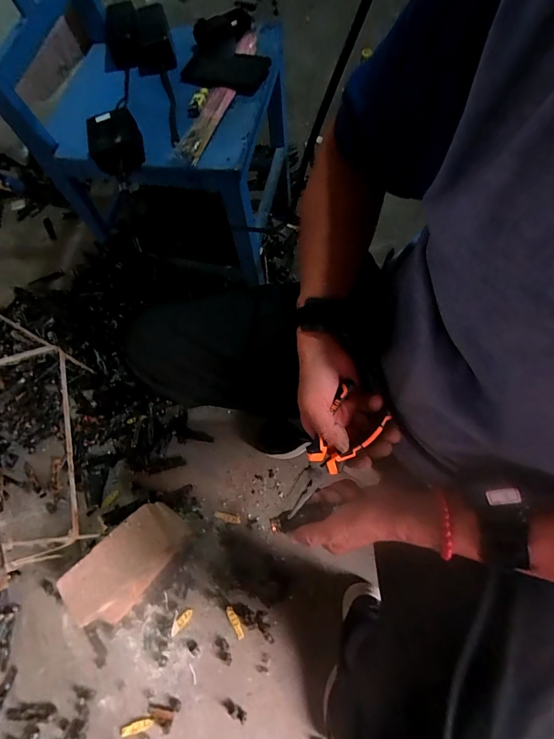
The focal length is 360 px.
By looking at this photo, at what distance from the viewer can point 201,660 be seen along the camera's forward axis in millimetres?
678

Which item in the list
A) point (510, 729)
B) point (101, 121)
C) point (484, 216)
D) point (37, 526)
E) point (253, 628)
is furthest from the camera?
point (37, 526)

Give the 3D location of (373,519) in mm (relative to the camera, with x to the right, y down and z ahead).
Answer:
(95, 146, 349)

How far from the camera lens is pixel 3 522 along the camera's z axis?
782mm

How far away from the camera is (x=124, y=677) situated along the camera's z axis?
680 mm

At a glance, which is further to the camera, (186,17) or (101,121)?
(186,17)

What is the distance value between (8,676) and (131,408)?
55.5cm

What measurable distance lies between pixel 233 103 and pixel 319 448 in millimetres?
560

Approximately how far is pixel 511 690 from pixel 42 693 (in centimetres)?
83.2

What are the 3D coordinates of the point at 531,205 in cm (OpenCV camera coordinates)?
(14.7, -9.5, 20.6)

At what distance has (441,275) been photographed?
0.308 meters

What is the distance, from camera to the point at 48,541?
22.94 inches

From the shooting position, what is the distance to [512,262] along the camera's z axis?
239 millimetres

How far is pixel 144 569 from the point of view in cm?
67.1

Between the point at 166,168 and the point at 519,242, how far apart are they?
531 millimetres

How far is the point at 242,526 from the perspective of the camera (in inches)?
29.64

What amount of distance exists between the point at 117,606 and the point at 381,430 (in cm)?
67.6

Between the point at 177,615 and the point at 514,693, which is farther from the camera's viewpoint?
the point at 177,615

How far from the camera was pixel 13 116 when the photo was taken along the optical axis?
23.40 inches

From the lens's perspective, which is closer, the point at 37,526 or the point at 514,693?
the point at 514,693

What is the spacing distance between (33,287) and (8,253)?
0.146 metres

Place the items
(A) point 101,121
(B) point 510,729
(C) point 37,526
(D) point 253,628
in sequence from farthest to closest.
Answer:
(C) point 37,526 > (D) point 253,628 > (A) point 101,121 > (B) point 510,729

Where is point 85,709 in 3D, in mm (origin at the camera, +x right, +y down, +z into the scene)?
(-357, 632, 664)
